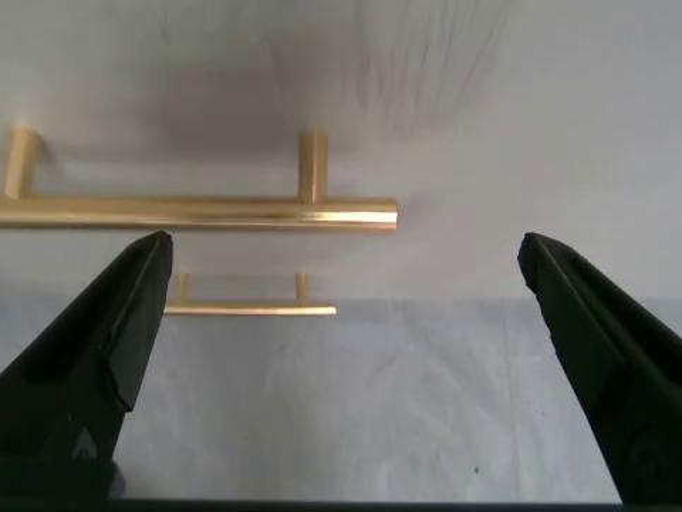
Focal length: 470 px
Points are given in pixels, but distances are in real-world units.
A straight line from point 267,353 to point 577,337 would be 43.4 centimeters long.
Looking through the camera, point 327,367 is about 50.7 centimeters away.
Point 267,353 appears at a camera distance of 50.5 centimeters.
Point 397,443 is at a depth of 49.3 centimeters.
Measured from the camera, point 527,396 is 52.0 centimeters away.
